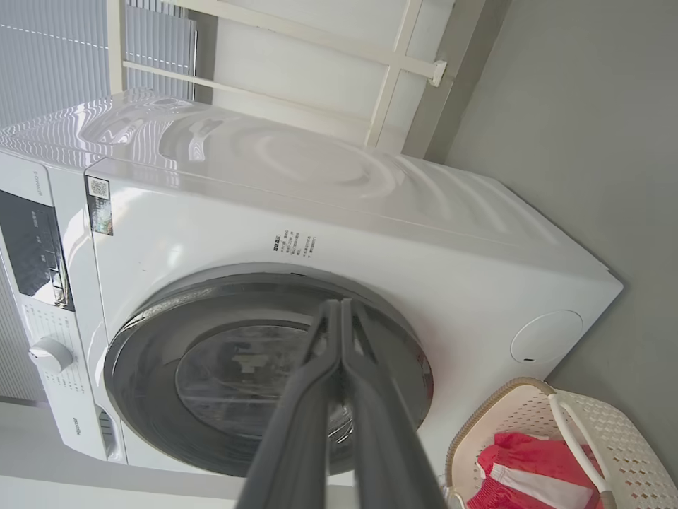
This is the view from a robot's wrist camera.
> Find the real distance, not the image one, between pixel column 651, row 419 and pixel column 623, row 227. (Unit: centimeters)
About 25.7 cm, straight-line.
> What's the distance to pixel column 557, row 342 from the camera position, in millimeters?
The depth is 500 mm.
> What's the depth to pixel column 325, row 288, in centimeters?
Roughly 39.4 cm.
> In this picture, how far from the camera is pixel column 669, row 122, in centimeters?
Maybe 46.5 cm.
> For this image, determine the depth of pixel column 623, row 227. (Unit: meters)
Roughly 0.498 m.
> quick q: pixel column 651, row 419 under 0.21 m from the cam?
Nope.
